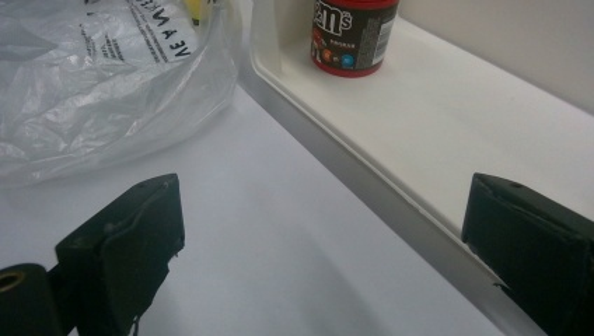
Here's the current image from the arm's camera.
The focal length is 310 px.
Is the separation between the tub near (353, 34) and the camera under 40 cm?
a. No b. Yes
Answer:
b
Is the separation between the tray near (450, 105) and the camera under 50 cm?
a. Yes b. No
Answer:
a
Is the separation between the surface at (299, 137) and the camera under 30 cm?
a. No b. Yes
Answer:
b
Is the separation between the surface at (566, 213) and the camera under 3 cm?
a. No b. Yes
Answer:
a
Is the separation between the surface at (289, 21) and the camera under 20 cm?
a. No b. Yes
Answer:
a
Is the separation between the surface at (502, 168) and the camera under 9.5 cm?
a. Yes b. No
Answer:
b
